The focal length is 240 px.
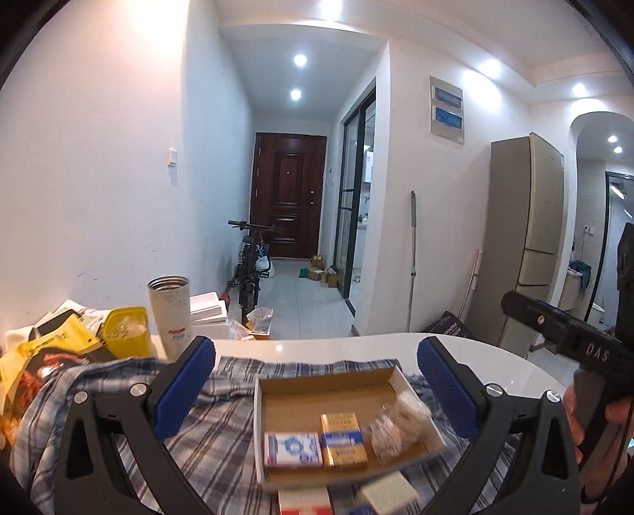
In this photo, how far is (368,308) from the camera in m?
1.69

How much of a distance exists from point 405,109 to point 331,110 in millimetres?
2174

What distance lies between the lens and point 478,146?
4.638 ft

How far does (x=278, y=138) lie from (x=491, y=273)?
365.3 centimetres

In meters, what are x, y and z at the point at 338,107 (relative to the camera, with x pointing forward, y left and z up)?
(2.877, -0.313, 2.251)

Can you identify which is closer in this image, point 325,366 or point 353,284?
point 325,366

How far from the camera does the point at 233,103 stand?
1948mm

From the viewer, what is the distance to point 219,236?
2236mm

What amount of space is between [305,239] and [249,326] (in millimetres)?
2705

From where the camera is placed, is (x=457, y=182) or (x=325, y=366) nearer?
(x=325, y=366)

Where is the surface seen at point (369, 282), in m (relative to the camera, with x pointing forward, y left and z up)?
(1.708, -0.376, -0.108)

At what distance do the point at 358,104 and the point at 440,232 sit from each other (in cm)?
163.3

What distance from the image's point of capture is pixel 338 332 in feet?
6.67

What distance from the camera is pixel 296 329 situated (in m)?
2.03

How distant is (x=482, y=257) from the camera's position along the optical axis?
1643 millimetres

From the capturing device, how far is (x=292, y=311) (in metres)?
2.38
